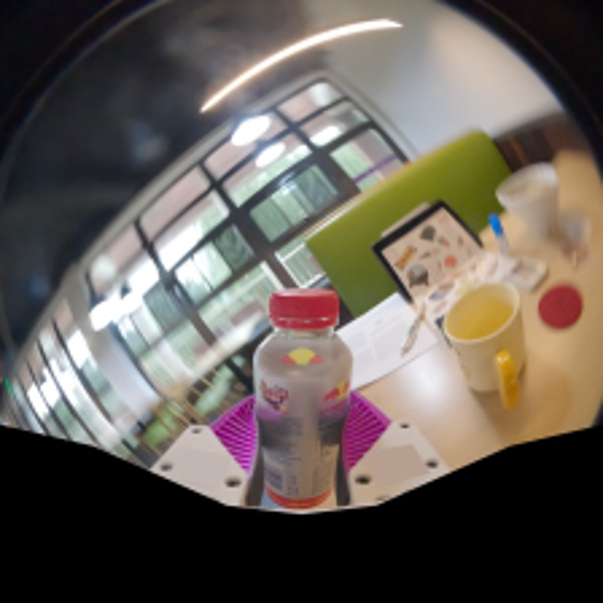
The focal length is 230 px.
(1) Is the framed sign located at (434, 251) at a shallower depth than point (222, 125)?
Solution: Yes.
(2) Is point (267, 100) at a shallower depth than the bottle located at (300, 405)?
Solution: No.
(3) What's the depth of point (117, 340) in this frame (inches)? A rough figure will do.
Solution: Its depth is about 105in.
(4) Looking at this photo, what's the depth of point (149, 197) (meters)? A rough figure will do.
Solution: The depth is 2.44m.
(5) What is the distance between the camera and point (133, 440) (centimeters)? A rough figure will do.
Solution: 218cm from the camera.
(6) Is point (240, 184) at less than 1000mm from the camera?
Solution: No.
